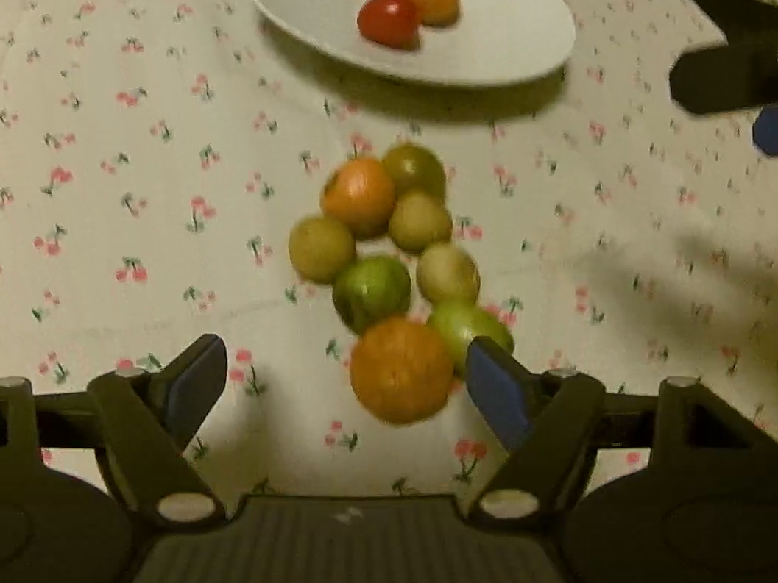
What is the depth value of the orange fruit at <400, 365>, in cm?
18.1 cm.
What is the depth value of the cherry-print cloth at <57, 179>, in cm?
24.5 cm.
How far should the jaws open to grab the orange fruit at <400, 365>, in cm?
3.6 cm wide.
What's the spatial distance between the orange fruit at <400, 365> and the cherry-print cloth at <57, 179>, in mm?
That's roughly 187 mm.
